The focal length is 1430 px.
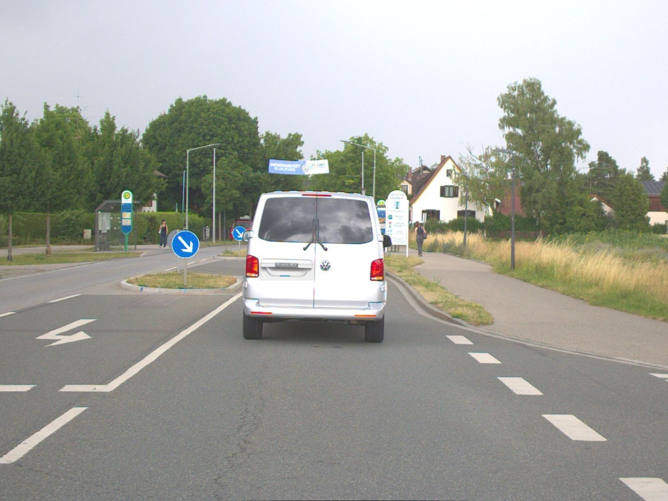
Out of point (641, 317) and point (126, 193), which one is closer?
point (641, 317)

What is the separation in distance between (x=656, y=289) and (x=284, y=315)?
535 inches

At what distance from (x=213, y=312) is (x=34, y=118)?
3719cm

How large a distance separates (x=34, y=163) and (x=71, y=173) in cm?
171

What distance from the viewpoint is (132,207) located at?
7684 centimetres

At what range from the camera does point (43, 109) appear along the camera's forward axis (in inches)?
2327

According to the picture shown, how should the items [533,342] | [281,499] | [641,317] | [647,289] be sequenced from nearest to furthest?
[281,499] → [533,342] → [641,317] → [647,289]

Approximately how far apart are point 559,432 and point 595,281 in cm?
2539

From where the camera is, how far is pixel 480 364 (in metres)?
16.0

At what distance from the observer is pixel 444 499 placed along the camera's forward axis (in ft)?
26.3

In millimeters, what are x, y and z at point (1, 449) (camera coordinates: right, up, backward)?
(-2220, -1324, -9581)

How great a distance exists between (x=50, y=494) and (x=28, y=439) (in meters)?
2.14

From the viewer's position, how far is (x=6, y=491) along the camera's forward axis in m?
8.09

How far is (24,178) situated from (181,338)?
40370 mm

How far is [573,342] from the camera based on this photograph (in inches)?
772

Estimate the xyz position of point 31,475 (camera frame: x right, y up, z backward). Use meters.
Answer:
(-1.83, -1.35, -8.63)

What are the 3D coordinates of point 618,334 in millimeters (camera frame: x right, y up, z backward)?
(4225, -1236, -21244)

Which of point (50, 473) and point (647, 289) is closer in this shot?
point (50, 473)

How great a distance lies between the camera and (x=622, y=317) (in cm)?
2539

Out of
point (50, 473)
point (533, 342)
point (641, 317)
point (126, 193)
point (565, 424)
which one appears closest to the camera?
point (50, 473)

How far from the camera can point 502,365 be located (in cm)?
1602

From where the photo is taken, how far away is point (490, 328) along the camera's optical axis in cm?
2223

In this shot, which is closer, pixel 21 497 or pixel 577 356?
pixel 21 497
